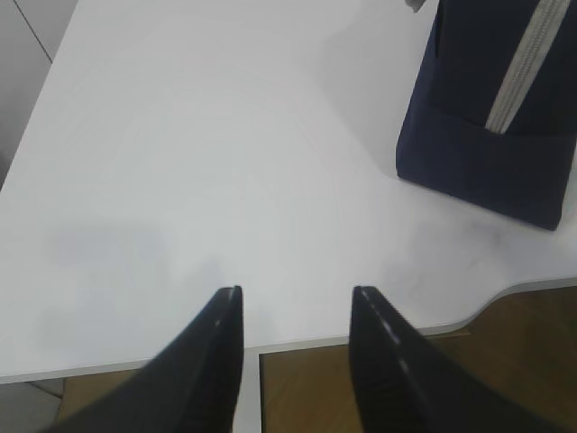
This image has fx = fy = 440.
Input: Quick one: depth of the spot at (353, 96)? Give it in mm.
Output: 480 mm
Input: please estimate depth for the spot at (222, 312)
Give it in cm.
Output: 9.9 cm
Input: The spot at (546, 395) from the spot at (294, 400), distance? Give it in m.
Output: 0.558 m
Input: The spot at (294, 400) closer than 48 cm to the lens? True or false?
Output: false
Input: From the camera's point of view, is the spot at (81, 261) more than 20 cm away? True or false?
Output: true
